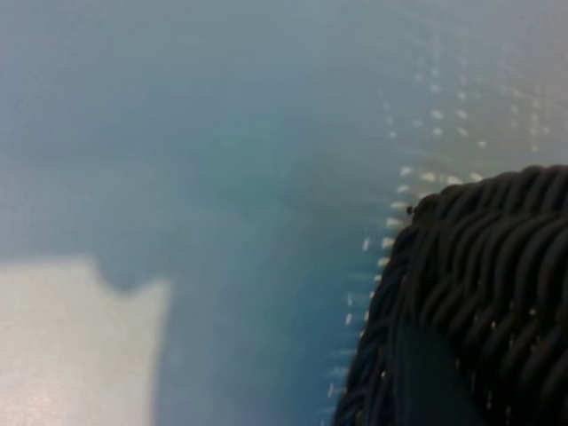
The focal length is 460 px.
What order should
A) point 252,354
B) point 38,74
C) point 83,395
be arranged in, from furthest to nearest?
point 252,354, point 83,395, point 38,74

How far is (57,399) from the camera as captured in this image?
0.13 meters

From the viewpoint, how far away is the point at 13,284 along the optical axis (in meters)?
0.11

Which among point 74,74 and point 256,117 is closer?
point 74,74

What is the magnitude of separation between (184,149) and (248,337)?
6.7cm

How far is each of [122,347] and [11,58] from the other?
0.264 ft

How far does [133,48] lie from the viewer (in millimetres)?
116

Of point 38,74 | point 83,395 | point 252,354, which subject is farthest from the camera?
point 252,354

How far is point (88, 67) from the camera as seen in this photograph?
0.11 m

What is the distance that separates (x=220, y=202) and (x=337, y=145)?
0.147 feet

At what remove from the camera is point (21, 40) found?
4.09 inches

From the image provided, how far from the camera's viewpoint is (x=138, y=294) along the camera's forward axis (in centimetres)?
13.1

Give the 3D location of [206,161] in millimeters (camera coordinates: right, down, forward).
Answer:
(-24, -12, 132)

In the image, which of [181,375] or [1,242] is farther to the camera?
[181,375]

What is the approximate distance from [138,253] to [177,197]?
19 millimetres

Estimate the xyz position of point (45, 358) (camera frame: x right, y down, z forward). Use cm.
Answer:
(-6.4, 4.2, 12.2)

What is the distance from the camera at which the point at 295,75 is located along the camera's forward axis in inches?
5.53

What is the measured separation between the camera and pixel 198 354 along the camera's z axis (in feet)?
0.48

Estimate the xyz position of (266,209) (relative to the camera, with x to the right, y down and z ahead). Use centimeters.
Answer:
(-0.7, 0.2, 14.6)

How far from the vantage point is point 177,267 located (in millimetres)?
135

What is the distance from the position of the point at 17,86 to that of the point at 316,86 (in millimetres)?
81

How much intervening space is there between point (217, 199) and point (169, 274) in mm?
26

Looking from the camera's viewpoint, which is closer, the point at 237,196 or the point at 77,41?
the point at 77,41
